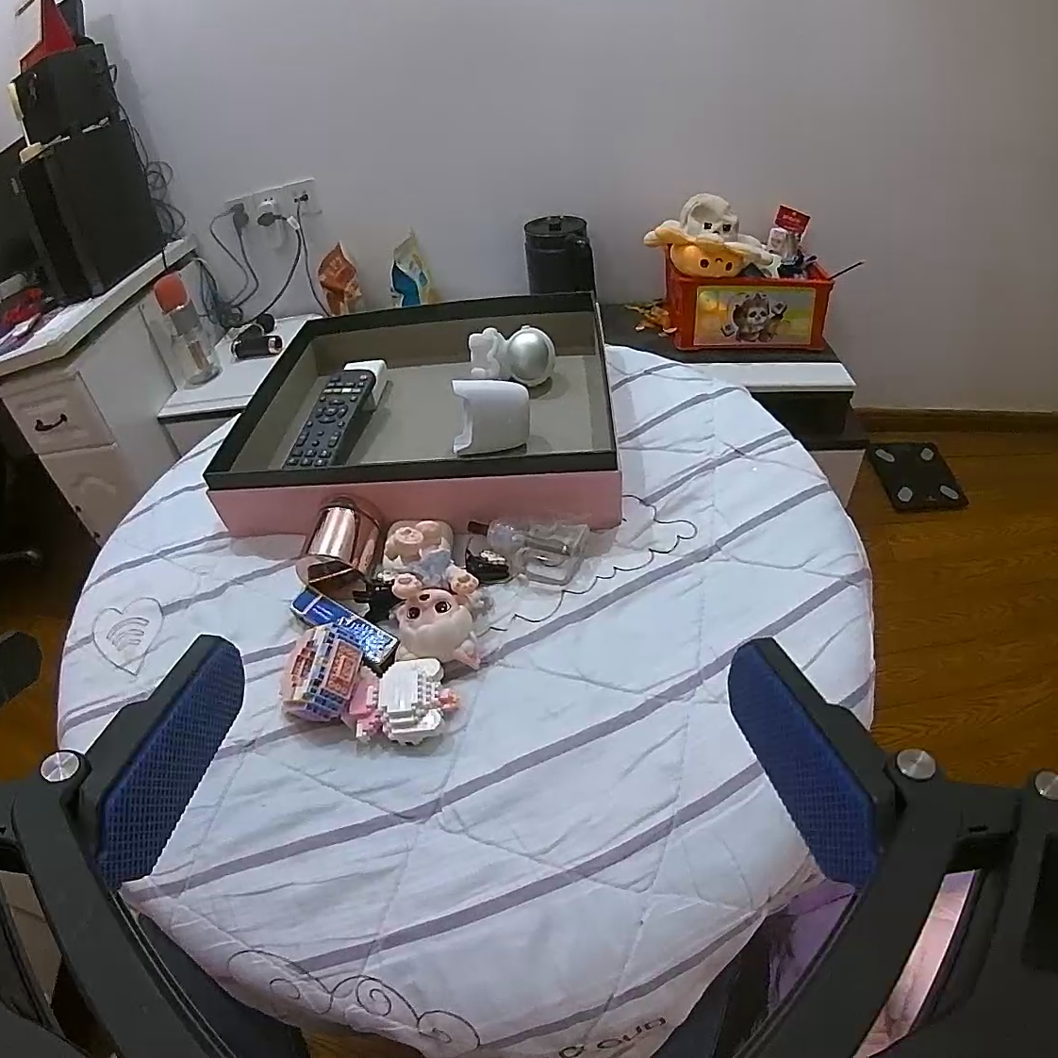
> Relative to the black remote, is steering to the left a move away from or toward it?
toward
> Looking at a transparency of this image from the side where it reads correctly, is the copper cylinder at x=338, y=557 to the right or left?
left
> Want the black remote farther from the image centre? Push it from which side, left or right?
right
